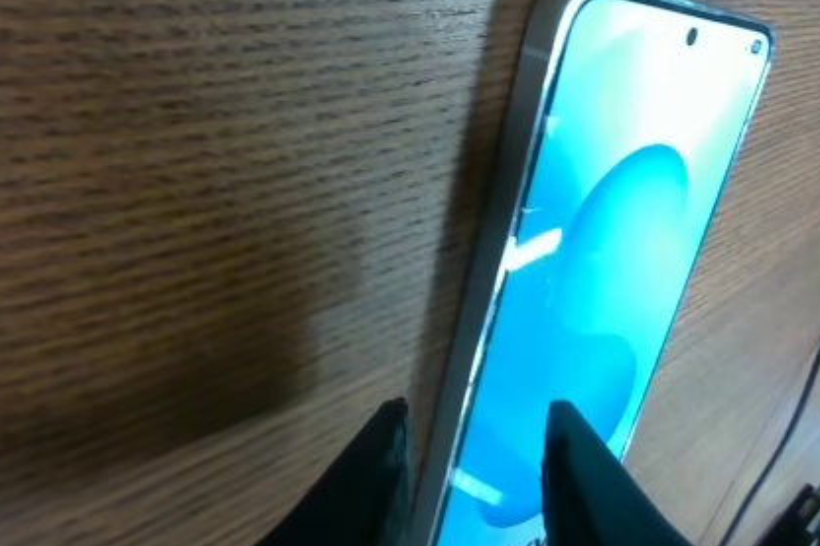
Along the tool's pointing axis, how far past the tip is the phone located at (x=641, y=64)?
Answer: about 38 millimeters
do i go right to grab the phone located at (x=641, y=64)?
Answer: yes
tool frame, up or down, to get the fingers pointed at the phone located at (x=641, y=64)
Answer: up
